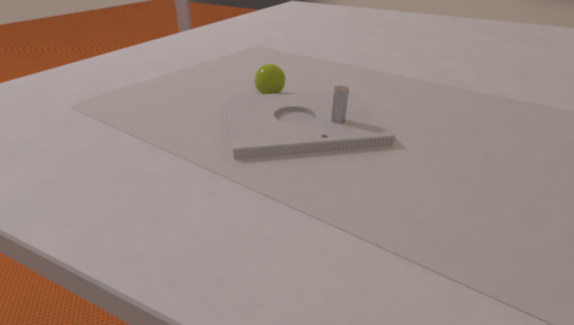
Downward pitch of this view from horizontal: 32°
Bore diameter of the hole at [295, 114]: 2 in
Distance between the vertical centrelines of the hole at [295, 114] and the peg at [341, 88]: 2 in
